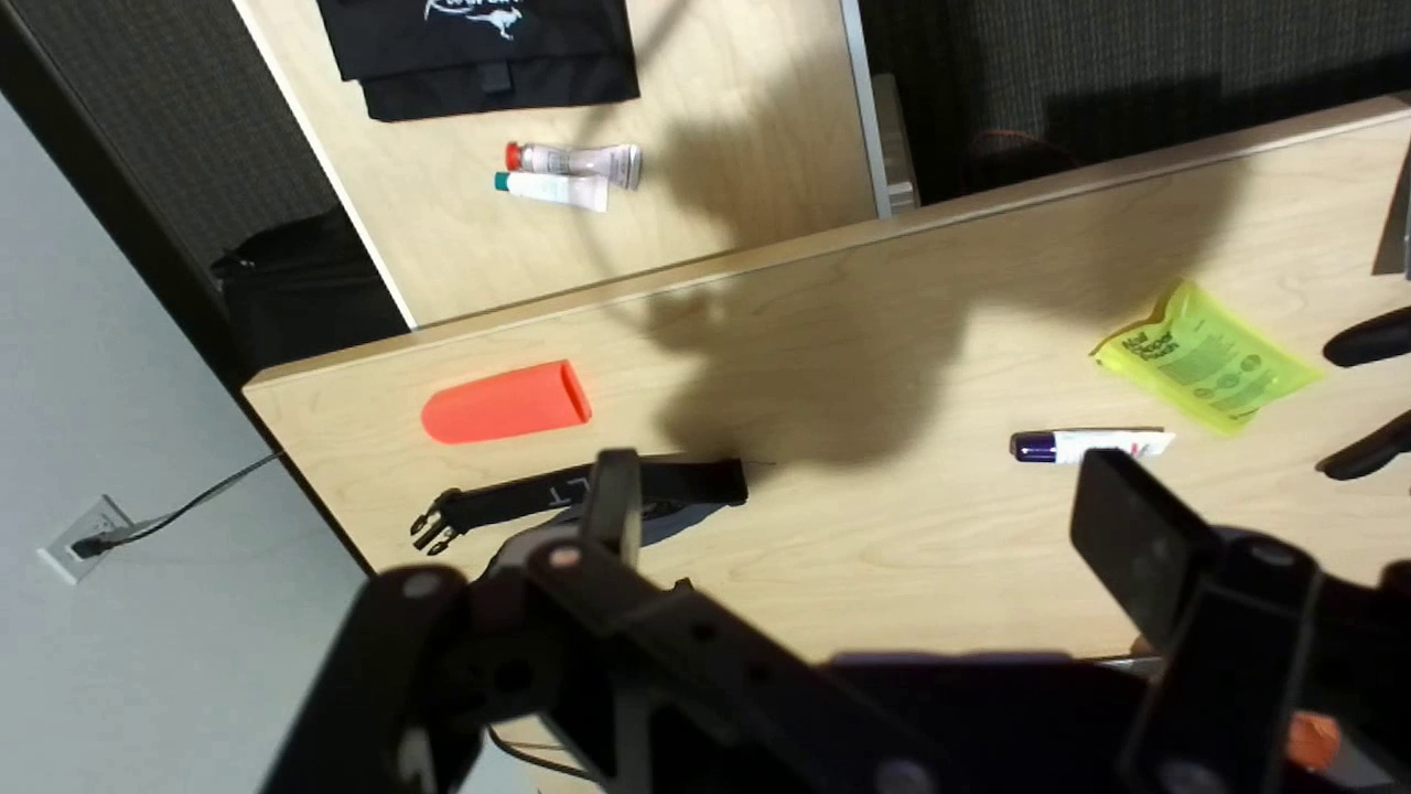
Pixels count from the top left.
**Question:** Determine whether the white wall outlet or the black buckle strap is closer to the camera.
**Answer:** the black buckle strap

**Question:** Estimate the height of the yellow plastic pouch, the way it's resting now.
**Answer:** about 1.9 centimetres

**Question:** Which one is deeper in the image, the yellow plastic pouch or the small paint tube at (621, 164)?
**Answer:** the small paint tube

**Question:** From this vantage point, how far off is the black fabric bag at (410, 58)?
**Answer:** about 46.1 centimetres

